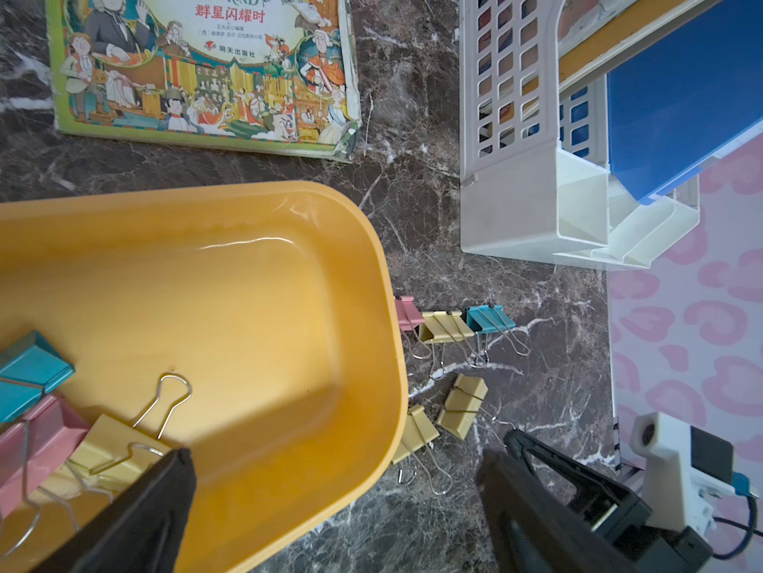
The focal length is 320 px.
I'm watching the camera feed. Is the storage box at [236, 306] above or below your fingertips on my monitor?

above

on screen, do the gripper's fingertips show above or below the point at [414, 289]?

below

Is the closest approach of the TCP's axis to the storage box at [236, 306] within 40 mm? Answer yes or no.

no

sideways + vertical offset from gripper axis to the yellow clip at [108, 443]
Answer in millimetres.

114 to the left; 51 down

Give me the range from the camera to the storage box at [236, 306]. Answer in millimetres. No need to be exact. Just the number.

208

